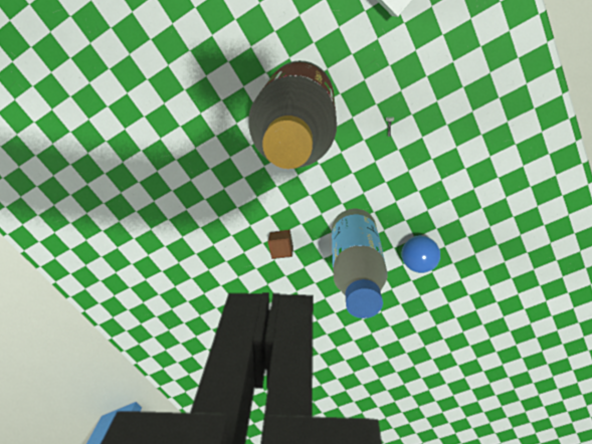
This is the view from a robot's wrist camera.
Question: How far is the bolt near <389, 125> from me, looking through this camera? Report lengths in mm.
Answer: Depth: 400 mm.

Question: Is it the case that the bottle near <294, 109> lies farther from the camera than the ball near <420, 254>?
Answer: no

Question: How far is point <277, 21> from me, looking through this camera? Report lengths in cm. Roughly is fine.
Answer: Close to 37 cm.

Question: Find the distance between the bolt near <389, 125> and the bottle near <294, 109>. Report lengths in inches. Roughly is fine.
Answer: That's roughly 6 in.

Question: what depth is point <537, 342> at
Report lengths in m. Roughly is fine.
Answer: The camera is 0.51 m from point <537, 342>.

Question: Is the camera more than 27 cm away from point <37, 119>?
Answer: yes

